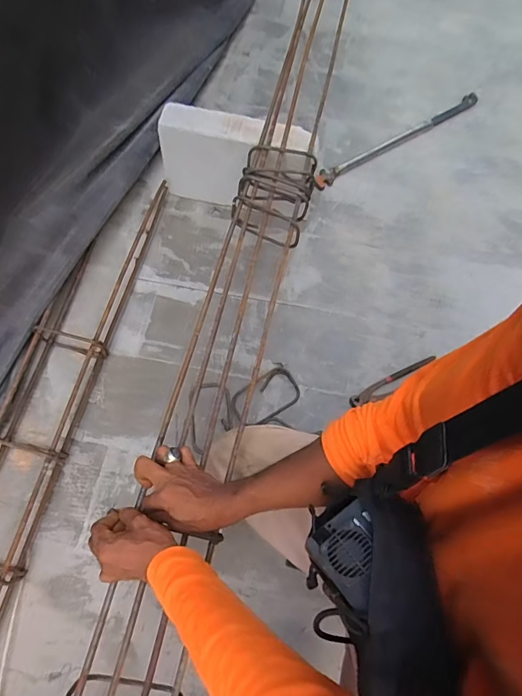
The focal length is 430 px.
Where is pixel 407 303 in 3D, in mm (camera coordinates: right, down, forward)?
(337, -96, 1026)

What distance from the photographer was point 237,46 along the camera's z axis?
129.7 cm

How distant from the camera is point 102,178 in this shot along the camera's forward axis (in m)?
1.009

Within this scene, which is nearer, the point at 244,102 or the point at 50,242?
the point at 50,242

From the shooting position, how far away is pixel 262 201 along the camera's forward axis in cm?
94.4

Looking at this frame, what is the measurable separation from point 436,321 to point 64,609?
0.953m

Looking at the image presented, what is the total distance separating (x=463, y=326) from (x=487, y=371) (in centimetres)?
71.9

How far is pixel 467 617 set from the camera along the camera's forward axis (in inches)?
12.19

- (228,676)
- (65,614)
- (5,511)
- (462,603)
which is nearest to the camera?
(462,603)

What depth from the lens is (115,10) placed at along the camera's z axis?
105.1 centimetres

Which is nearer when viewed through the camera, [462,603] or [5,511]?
[462,603]

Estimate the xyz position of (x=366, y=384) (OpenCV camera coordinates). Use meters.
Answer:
(0.225, 0.085, 0.931)

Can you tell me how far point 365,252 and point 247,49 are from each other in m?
0.722

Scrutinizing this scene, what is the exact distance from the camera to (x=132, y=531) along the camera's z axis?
0.521 m

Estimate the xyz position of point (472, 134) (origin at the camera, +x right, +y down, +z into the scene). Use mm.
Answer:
(578, -578, 1267)

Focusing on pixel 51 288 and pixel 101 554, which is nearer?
pixel 101 554

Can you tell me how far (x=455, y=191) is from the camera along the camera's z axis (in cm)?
118.0

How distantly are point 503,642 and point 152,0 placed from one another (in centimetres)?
139.7

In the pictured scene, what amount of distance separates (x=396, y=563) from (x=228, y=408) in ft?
1.883

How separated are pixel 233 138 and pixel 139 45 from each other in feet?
1.436

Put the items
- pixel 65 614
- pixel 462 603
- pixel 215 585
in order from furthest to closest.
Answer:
1. pixel 65 614
2. pixel 215 585
3. pixel 462 603

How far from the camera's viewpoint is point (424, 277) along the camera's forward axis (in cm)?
106.3

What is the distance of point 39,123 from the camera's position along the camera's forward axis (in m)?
0.918
